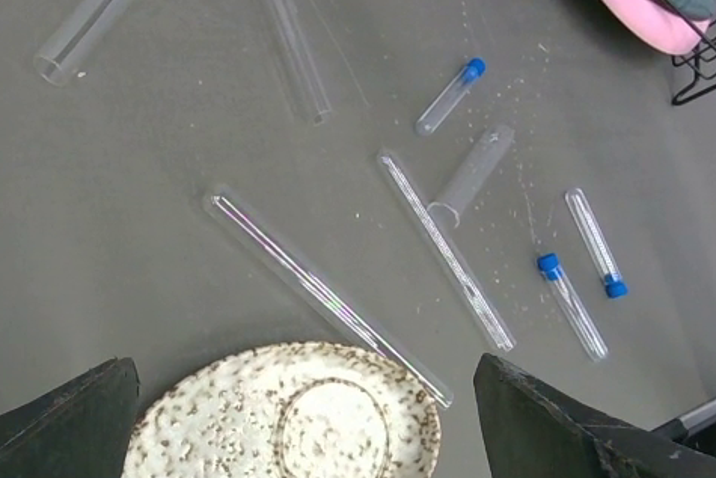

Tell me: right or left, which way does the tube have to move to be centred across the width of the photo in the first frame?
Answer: right
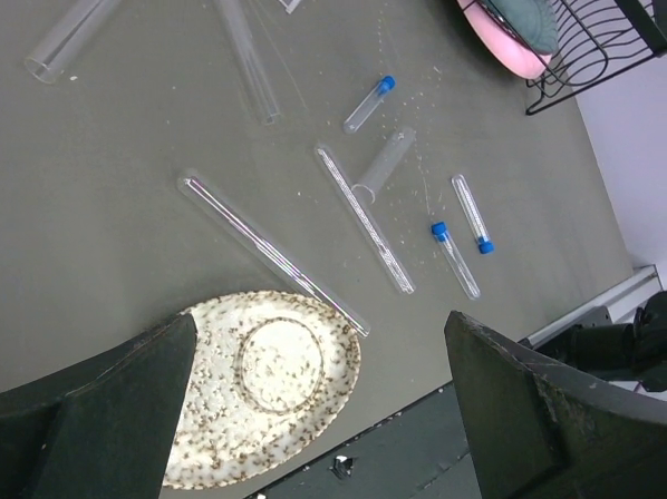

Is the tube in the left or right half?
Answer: left
